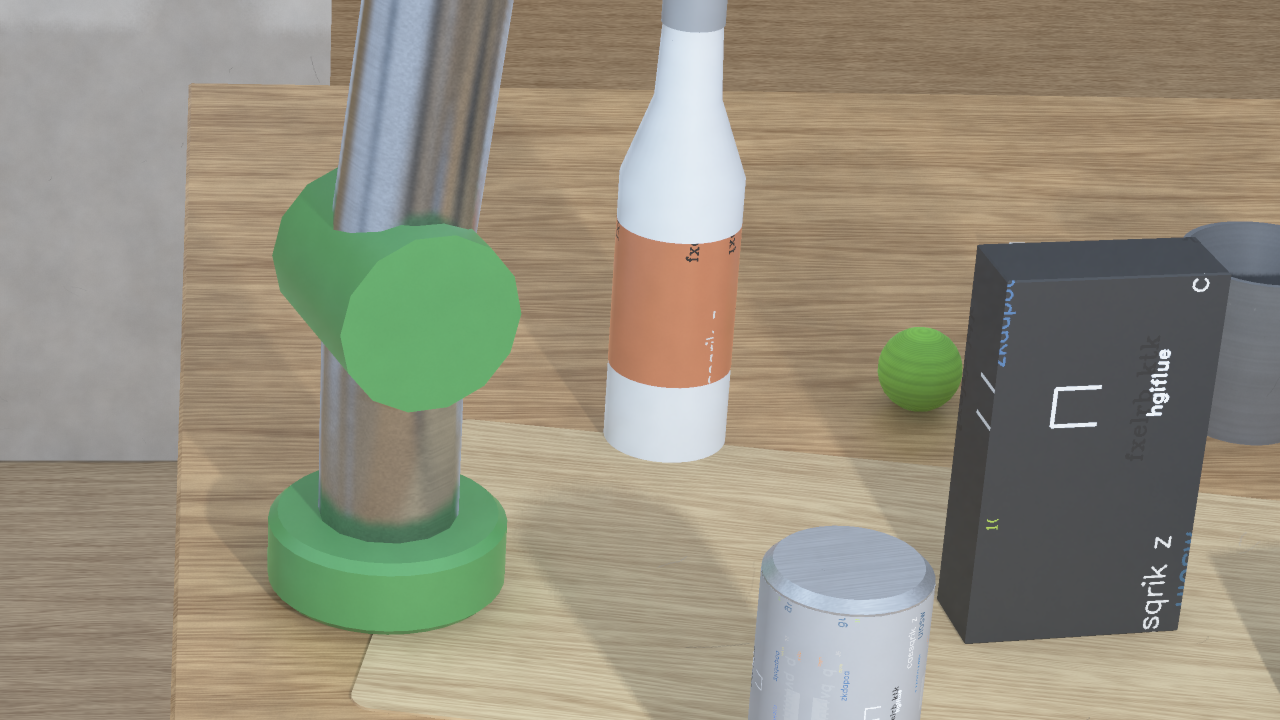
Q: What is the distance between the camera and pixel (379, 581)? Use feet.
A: 4.4 feet
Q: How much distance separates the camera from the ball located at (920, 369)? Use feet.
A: 5.1 feet
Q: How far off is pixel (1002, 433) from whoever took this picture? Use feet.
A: 4.4 feet
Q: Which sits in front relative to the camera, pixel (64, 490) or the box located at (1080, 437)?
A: the box located at (1080, 437)
